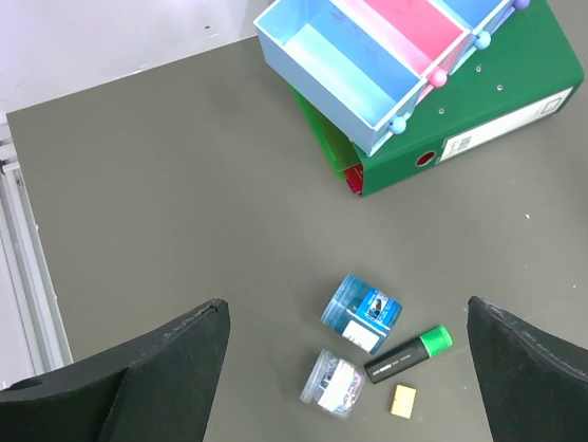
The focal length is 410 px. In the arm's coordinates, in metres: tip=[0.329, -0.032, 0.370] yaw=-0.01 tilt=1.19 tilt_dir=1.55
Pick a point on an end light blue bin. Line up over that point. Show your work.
End light blue bin: at (351, 78)
Where the gripper would land: (336, 362)
Gap right in the image ≈ 0.012 m
Gap up in the image ≈ 0.306 m
Image right, in the arm's axes = (cos(yaw), sin(yaw)) = (cos(-0.01), sin(-0.01)) = (1.000, -0.010)
Image up, in the arm's axes = (-sin(yaw), cos(yaw)) = (0.010, 1.000)
Move = gap right × image right + gap up × image up = 0.012 × (1.000, -0.010) + 0.306 × (0.010, 1.000) = (0.015, 0.306) m
Goal = tip + move = (0.329, -0.032) + (0.015, 0.306) = (0.344, 0.274) m
Length of the move = √(0.015² + 0.306²) = 0.306 m
Lined up already (within 0.02 m)? 0.306 ≥ 0.02, so no
